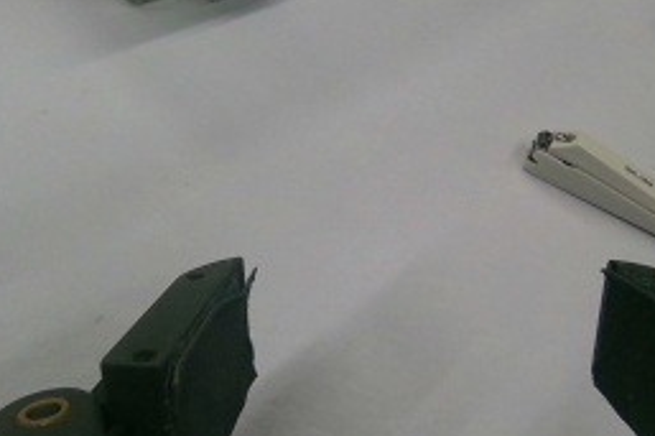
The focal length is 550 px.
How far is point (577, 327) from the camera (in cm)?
16.0
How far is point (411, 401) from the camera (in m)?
0.136
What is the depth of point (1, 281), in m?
0.126
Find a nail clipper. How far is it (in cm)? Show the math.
Pixel: (620, 192)
Edge pixels: (615, 212), (637, 169)
Apparent size = √((637 - 615)² + (212 - 169)²) = 48 px
Real size ≈ 1.5 cm
Depth = focal length × real size / apparent size = 550 × 1.5 / 48 = 17.2 cm
